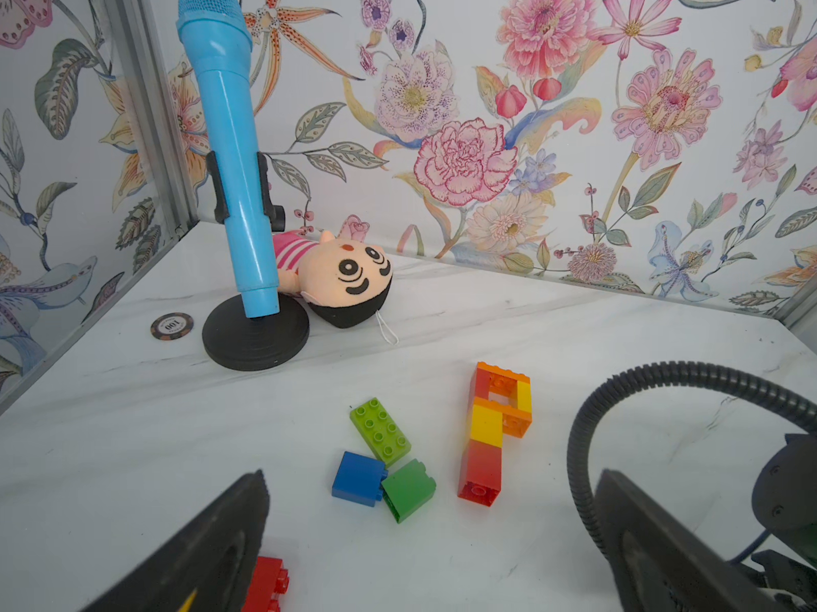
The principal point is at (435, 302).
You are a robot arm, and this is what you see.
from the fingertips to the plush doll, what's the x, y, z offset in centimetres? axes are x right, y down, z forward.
(-11.3, -7.9, 29.5)
